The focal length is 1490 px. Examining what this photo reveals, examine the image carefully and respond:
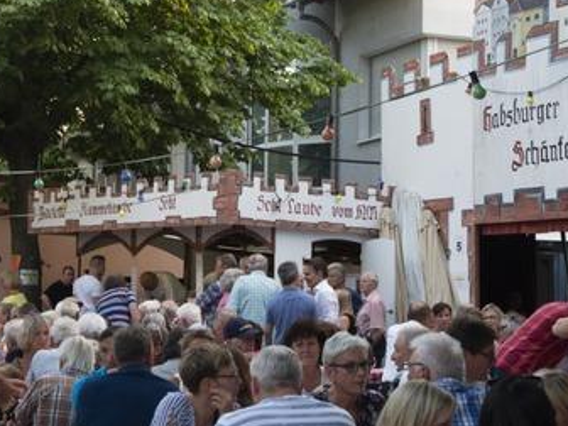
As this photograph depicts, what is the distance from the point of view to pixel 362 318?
16.3m

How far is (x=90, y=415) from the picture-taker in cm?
728

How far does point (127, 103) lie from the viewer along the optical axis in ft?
91.2

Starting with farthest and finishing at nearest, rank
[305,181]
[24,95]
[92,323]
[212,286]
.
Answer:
[24,95] → [305,181] → [212,286] → [92,323]

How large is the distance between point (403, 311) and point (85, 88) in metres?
8.26

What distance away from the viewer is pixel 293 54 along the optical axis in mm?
28770

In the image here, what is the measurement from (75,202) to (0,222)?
253 inches

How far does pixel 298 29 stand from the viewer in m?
32.5

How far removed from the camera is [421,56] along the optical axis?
89.9 ft

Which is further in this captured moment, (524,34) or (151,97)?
(151,97)

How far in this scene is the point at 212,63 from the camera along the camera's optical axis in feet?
92.8

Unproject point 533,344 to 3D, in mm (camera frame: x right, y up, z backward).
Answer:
(1475, -775, -8821)

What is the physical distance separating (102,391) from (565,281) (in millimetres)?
17146

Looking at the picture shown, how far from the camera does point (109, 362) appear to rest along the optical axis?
8.93 metres

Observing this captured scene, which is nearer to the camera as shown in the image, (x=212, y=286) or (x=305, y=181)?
(x=212, y=286)

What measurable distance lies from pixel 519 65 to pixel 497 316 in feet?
23.0

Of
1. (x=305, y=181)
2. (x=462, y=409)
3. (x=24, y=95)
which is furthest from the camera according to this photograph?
(x=24, y=95)

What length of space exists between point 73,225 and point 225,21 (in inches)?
187

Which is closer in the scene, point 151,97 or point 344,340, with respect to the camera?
point 344,340

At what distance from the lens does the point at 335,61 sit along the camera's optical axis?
97.4ft

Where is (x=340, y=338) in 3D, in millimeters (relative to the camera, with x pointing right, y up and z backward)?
(294, -653, -7730)

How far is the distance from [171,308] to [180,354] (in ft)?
17.6

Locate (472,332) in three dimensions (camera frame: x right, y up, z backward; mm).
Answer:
(988, -625, -7820)
